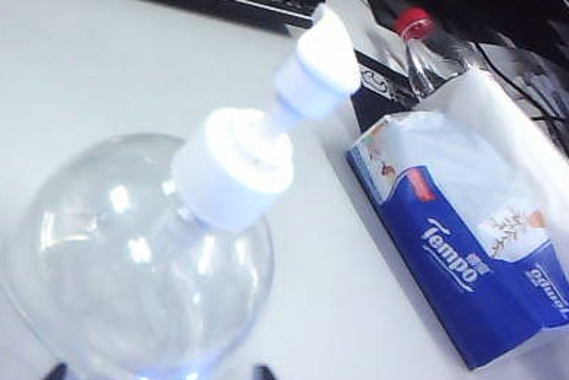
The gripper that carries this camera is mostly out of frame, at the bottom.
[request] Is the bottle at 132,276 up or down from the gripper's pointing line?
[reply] Down.
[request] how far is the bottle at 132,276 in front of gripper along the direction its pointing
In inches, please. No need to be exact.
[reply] 3 in.
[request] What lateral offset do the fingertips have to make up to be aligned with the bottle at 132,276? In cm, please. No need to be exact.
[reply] 2 cm to the left.
